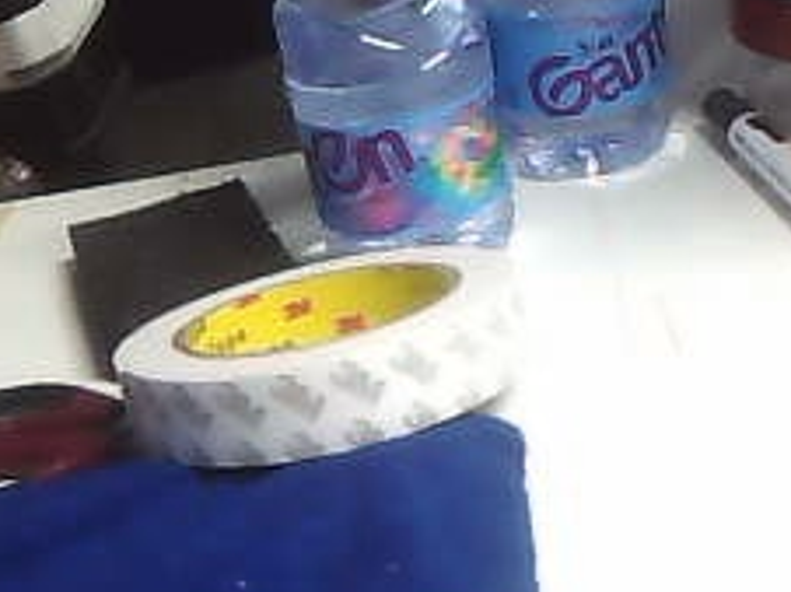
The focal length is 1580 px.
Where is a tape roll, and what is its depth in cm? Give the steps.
Pixel: (337, 355)
Endpoints: (126, 408), (516, 311)
Size in the image = sqrt((516 - 126)**2 + (408 - 311)**2) = 402 px
Physical size ~ 11.3 cm
Depth = focal length * physical size / size in the image = 1580 * 11.3 / 402 = 44.4 cm
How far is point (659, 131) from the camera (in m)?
0.591
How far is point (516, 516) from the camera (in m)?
0.391
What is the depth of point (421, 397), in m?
0.420
